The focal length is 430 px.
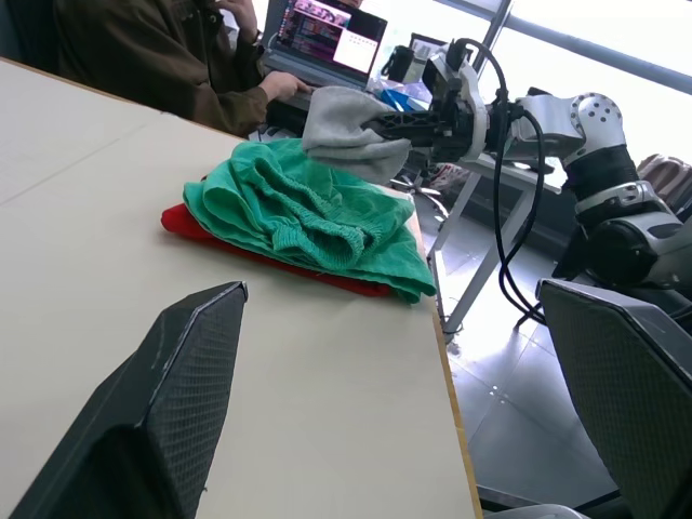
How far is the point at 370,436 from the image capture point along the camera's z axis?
265mm

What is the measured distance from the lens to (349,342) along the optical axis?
1.089 feet

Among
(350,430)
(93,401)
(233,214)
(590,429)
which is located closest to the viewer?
(93,401)

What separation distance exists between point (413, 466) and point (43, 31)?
95.9cm

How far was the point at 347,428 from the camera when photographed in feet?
0.864

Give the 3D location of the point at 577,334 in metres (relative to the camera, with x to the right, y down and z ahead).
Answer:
(0.046, 0.015, 0.083)

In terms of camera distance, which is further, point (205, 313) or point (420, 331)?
point (420, 331)

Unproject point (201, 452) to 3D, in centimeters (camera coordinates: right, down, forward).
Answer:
(-2.4, 3.3, 7.0)

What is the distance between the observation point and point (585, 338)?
0.264 ft

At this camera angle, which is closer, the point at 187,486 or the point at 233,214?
the point at 187,486

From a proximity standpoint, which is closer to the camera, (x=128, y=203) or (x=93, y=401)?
(x=93, y=401)

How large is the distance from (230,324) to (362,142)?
0.359 m

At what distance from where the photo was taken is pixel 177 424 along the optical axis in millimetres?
63

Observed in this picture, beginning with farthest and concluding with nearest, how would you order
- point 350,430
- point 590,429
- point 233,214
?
point 233,214, point 350,430, point 590,429

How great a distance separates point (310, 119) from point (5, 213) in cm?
27.6

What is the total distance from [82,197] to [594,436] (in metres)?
0.405

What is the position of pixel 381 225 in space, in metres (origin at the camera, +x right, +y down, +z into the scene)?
(0.036, -0.032, 0.429)

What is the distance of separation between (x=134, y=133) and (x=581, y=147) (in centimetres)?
48.9

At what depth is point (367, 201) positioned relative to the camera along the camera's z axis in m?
0.467

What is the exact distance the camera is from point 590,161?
1.282ft

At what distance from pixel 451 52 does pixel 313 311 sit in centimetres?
26.2

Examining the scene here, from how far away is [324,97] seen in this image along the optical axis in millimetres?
445

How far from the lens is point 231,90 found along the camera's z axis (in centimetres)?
100.4
